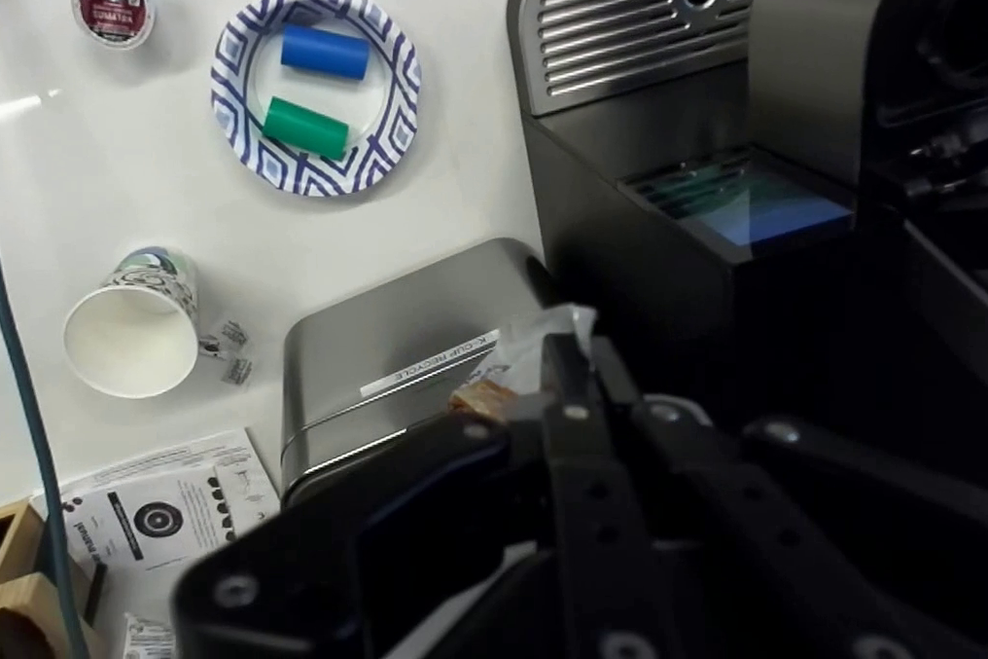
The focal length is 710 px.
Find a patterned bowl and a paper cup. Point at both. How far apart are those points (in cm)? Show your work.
Patterned bowl: at (308, 3), depth ≈ 49.4 cm
Paper cup: at (131, 326), depth ≈ 56.2 cm
Difference across the image ≈ 27.2 cm
Depth difference = 56.2 - 49.4 = 6.8 cm
Distance = √(difference across the image² + depth difference²) = √(27.2² + 6.8²) = 28.0 cm
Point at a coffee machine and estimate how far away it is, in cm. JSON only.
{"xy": [793, 110], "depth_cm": 36.4}
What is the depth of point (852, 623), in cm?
7.2
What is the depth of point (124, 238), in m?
0.570
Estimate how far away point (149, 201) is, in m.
0.561
